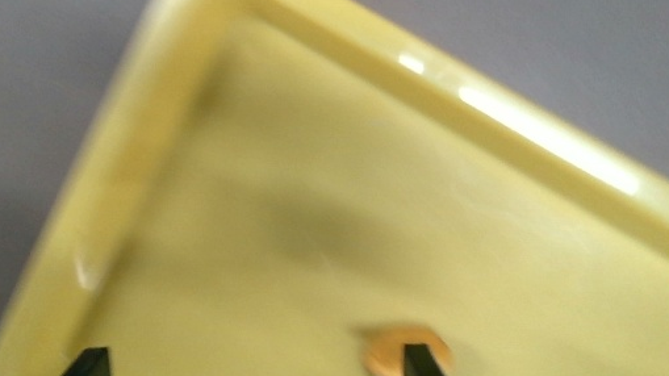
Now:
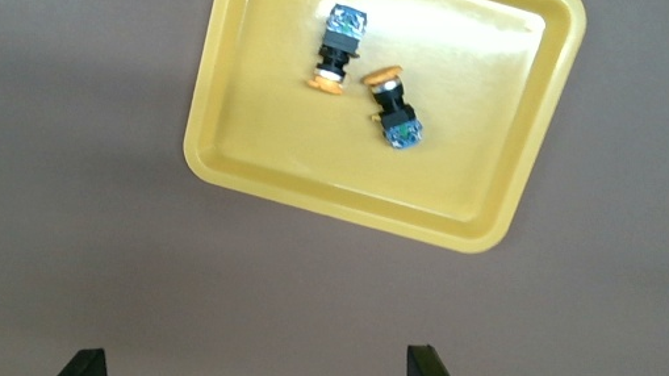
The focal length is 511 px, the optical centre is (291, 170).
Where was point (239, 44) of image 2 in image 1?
[144, 186]
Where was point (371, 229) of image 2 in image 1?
out of view
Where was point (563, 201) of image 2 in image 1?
out of view
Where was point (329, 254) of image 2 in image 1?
out of view
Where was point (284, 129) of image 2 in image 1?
[188, 364]
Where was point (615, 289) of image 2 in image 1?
out of view
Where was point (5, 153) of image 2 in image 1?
out of view
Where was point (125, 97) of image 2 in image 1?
out of view
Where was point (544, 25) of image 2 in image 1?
out of view
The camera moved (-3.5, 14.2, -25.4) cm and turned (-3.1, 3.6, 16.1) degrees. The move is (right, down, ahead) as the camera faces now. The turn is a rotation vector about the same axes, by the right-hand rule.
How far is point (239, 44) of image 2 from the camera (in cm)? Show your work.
Match in image 1: (144, 186)
Lens distortion: small
Corrected for the turn = (144, 186) rotated by (3.1, -3.6, -16.1) degrees = (116, 204)
Parallax in y = 204 - 44 = 160 px
Pixels from centre = 204 - 170 = 34 px
Depth = (focal length * move down - pixels from centre * move ahead) / parallax = (511 * 14.2 - 34 * (-25.4)) / 160 = (7256.2 - (-863.6)) / 160 = 8119.8 / 160 = 50.7 cm
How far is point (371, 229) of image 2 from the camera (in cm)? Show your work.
Match in image 1: out of view, so can't triangulate
Depth by eye ~ 53.6 cm
